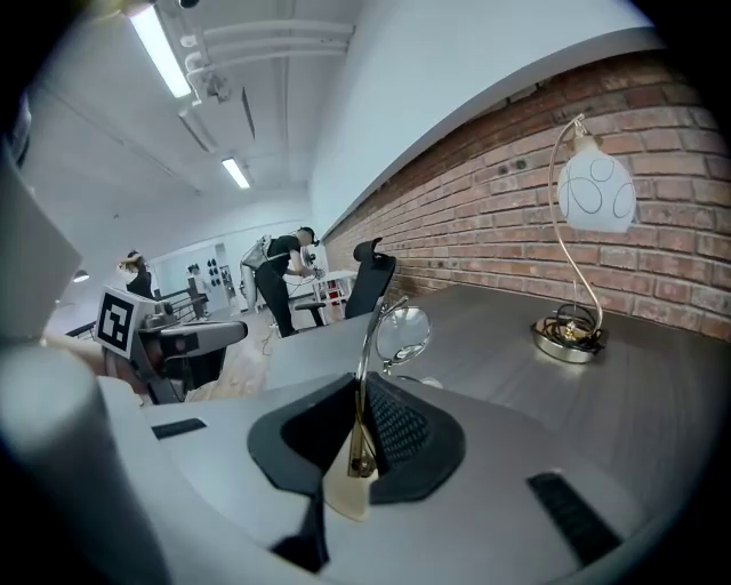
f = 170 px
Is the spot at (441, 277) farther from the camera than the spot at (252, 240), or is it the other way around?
The spot at (252, 240)

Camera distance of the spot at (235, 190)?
3.54 m

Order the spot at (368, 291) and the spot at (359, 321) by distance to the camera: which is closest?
The spot at (359, 321)

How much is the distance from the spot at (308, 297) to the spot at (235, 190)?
3.54 m

